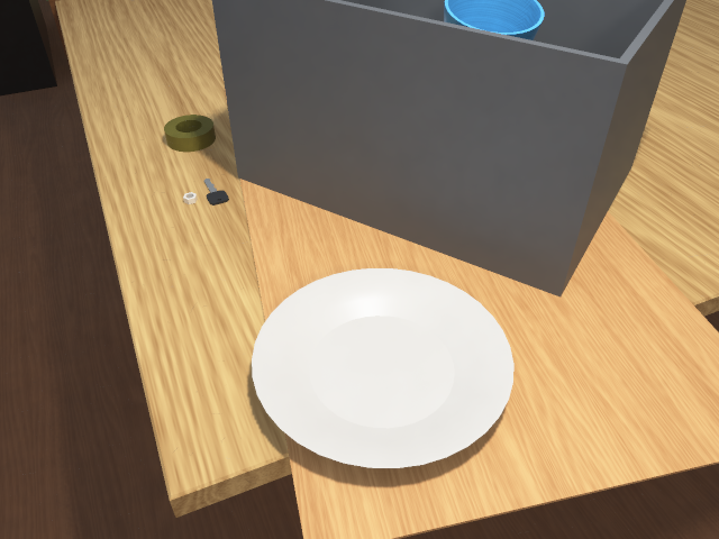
- I want to know how far pixel <509, 56> is from the plate located at <382, 367>. In inches, please. Round it.
- 10 inches.
- How far are the key located at <215, 194> and pixel <622, 487> from each other? In inches, please. Round it.
- 42 inches.
- i need the depth for pixel <503, 352>
In inches, please. Round it.
- 20 inches.
